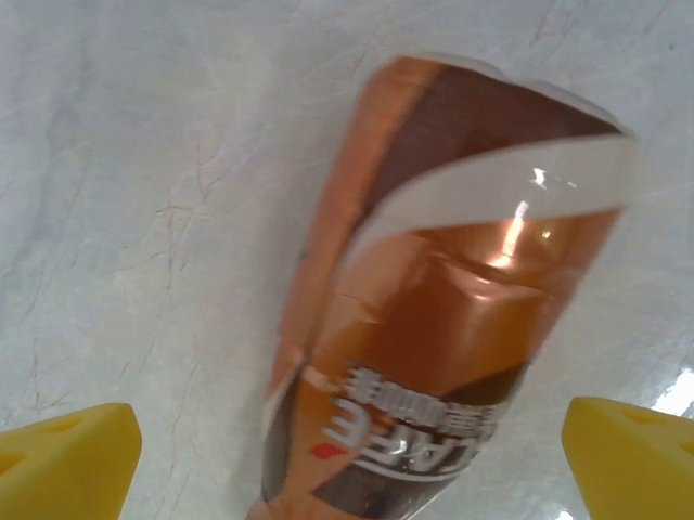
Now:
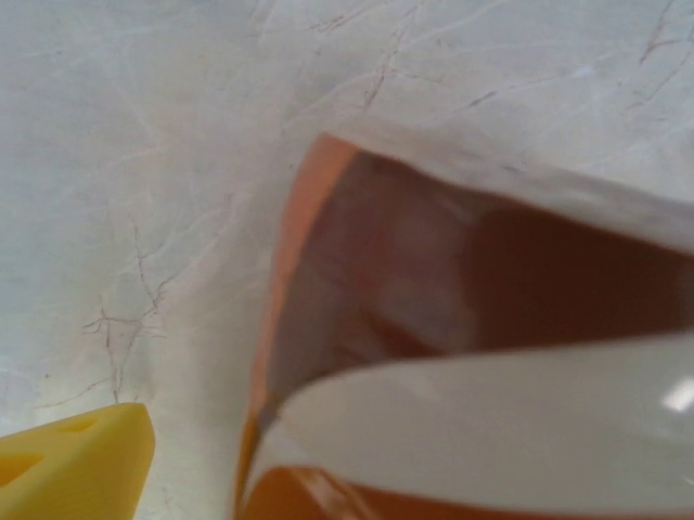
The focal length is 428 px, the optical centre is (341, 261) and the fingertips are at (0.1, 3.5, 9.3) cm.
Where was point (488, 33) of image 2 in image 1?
[434, 24]
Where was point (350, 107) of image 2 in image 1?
[345, 68]
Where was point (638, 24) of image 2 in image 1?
[528, 21]
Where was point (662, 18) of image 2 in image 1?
[544, 18]
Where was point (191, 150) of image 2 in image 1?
[240, 93]
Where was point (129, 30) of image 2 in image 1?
[209, 16]
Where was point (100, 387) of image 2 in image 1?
[160, 256]
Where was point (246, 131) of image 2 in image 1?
[277, 82]
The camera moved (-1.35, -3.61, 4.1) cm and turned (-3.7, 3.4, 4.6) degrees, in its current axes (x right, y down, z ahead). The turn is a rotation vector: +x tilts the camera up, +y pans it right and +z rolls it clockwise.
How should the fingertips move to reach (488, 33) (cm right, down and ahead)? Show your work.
Match in image 1: (434, 24)
Lens distortion: small
With the camera's turn undone = (434, 24) rotated by (3.7, -3.4, -4.6) degrees = (390, -17)
Shift in x = 390 - 488 = -98 px
Pixels from centre = 390 - 341 = 49 px
Depth = (focal length · move right - pixels from centre · move ahead) / shift = (428 · (-1.35) - 49 · 4.1) / (-98) = (-577.8 - 200.9) / (-98) = -778.7 / (-98) = 7.9 cm
Right of the camera = (x - centre x) · depth / focal length = (488 - 341) · 7.9 / 428 = 2.7 cm
Down from the camera = (y - centre y) · depth / focal length = (33 - 261) · 7.9 / 428 = -4.2 cm
From the fingertips = (right, down, depth) - fingertips = (2.7, -4.2, 7.9) - (0.1, 3.5, 9.3) = (2.6, -7.7, -1.4) cm
Between the fingers? no
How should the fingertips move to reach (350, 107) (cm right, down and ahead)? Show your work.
Match in image 1: (345, 68)
Lens distortion: small
With the camera's turn undone = (345, 68) rotated by (3.7, -3.4, -4.6) degrees = (302, 35)
Shift in y = 35 - 107 = -72 px
Pixels from centre = 35 - 261 = -226 px
Depth = (focal length · move down - pixels from centre · move ahead) / shift = (428 · (-3.61) - (-226) · 4.1) / (-72) = (-1545.08 - (-926.6)) / (-72) = -618.48 / (-72) = 8.6 cm
Right of the camera = (x - centre x) · depth / focal length = (350 - 341) · 8.6 / 428 = 0.2 cm
Down from the camera = (y - centre y) · depth / focal length = (107 - 261) · 8.6 / 428 = -3.1 cm
From the fingertips = (right, down, depth) - fingertips = (0.2, -3.1, 8.6) - (0.1, 3.5, 9.3) = (0.1, -6.6, -0.7) cm
Between the fingers? no
